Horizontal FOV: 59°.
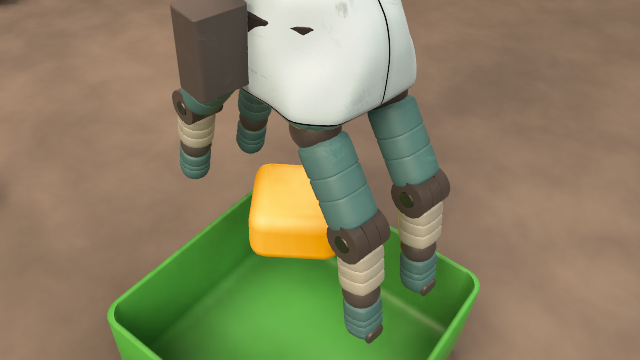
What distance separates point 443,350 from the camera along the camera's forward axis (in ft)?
0.848

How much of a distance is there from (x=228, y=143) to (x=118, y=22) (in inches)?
8.40

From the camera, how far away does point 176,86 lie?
47.2 centimetres

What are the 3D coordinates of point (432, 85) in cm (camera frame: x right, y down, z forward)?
(10.0, -8.4, 49.8)

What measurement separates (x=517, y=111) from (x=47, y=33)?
1.407ft

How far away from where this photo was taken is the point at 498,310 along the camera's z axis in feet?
1.083

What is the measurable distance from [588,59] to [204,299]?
1.445 feet

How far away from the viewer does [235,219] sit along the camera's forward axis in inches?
12.08

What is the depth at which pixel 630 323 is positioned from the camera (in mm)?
329

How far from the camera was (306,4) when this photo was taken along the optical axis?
0.574 feet

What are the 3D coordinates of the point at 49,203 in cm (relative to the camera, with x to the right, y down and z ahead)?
(-17.7, 1.5, 36.9)

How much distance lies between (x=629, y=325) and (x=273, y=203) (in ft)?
0.738

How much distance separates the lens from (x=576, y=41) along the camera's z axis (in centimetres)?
57.2

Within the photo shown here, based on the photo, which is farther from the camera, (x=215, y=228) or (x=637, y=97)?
(x=637, y=97)

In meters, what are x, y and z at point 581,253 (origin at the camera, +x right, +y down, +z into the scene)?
(0.170, 0.048, 0.366)

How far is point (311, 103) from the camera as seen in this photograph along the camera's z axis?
0.187 metres

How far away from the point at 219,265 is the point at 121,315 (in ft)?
0.221

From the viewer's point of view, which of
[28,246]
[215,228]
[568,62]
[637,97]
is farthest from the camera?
[568,62]

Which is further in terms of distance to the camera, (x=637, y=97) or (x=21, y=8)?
(x=21, y=8)

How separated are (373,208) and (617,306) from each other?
214 mm

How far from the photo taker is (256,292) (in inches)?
12.80

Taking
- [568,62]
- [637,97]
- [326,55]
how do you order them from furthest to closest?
[568,62], [637,97], [326,55]

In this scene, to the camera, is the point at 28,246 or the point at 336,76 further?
the point at 28,246
